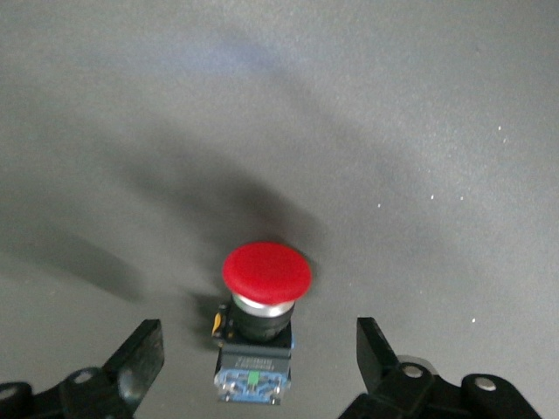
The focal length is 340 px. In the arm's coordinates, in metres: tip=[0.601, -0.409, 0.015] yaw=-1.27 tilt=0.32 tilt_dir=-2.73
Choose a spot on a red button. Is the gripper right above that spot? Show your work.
Red button: pixel (262, 306)
Going straight down, the gripper lands at: (260, 341)
Gap right in the picture ≈ 0.002 m
Gap up in the picture ≈ 0.029 m
Picture right, in the arm's axes = (cos(yaw), sin(yaw)) = (cos(-1.27), sin(-1.27)) = (0.296, -0.955)
Picture up, in the arm's axes = (-sin(yaw), cos(yaw)) = (0.955, 0.296)
Move = gap right × picture right + gap up × picture up = 0.002 × (0.296, -0.955) + 0.029 × (0.955, 0.296) = (0.028, 0.007) m
Goal = tip + move = (0.601, -0.409) + (0.028, 0.007) = (0.629, -0.402) m
Length of the move = √(0.028² + 0.007²) = 0.029 m
Lined up (within 0.02 m)? 0.029 ≥ 0.02, so no
